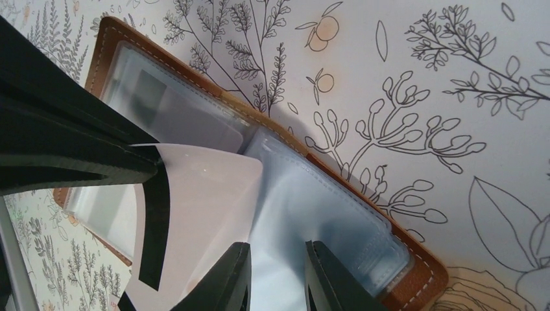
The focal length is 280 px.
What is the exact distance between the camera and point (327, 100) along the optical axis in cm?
10.3

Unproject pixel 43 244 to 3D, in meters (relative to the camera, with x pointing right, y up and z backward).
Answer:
(-0.213, -0.080, -0.253)

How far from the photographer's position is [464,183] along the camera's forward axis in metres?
0.079

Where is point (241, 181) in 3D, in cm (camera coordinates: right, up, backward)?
(-1.3, -0.9, -10.8)

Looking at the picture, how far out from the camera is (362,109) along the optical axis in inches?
3.76

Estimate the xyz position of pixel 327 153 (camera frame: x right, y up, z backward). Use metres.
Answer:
(0.019, 0.001, -0.102)

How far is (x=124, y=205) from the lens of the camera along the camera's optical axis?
13.7cm

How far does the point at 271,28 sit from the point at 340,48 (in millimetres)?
34

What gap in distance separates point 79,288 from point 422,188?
25.0 centimetres

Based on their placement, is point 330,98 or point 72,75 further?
point 72,75

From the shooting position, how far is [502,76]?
0.075 metres

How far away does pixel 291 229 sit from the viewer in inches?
3.98

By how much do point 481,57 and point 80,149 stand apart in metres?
0.114

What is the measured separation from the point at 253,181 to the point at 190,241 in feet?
0.138

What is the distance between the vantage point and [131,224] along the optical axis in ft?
0.453

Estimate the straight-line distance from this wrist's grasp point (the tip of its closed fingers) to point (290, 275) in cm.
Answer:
1.2

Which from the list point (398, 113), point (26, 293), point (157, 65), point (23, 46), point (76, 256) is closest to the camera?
point (23, 46)

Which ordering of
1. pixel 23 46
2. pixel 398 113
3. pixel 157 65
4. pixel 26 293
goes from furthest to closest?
pixel 26 293 → pixel 157 65 → pixel 398 113 → pixel 23 46

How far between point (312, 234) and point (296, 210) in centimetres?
1.0

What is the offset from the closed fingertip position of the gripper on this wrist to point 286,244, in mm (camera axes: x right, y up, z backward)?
(2, 2, -7)

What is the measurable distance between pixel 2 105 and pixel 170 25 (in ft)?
0.374

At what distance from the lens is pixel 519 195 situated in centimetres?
7.2

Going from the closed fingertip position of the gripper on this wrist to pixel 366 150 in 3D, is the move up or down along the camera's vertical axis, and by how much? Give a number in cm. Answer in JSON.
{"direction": "up", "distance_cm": 3.6}

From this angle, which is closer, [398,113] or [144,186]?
[398,113]

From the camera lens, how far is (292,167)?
10.1 cm

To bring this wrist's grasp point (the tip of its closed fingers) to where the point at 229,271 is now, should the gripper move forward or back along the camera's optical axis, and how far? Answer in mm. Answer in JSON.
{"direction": "back", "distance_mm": 24}

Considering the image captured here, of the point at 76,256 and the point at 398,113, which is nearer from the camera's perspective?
the point at 398,113
